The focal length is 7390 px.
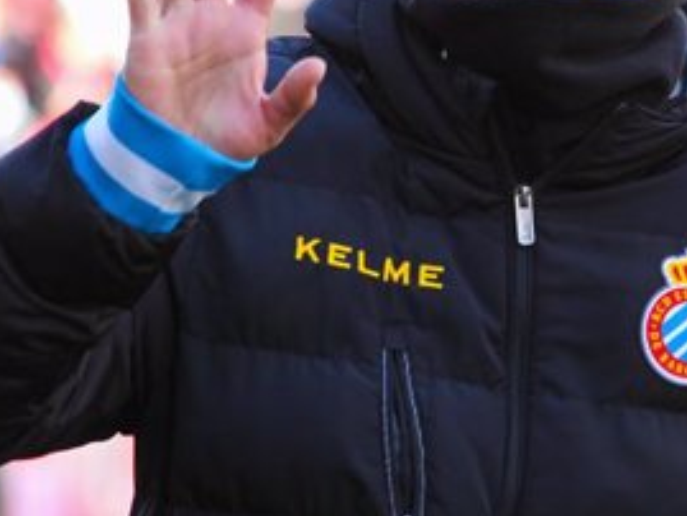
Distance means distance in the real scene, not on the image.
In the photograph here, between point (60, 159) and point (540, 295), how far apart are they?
686 millimetres

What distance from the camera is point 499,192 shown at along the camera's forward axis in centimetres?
669

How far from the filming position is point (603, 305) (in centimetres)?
670

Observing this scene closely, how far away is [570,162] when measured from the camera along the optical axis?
6762 millimetres

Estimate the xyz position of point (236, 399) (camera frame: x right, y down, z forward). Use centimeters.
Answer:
(-9, 12, 648)

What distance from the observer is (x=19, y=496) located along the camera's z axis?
38.0 metres

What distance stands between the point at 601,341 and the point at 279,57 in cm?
44

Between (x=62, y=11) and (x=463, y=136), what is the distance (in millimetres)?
35331

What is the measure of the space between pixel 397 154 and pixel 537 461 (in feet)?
1.16

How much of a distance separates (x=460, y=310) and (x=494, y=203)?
0.15 m

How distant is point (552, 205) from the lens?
6.74 meters

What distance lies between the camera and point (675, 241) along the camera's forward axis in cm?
685

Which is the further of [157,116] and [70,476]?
[70,476]

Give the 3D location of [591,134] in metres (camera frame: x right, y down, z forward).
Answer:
(0.23, -0.11, 6.78)

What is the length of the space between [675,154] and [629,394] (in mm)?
329

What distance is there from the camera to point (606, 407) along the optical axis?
6.66 metres

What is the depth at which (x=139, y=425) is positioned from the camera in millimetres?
6632

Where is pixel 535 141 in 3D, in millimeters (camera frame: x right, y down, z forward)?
(175, -106, 6763)

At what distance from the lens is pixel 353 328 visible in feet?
21.6

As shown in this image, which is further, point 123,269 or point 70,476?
point 70,476
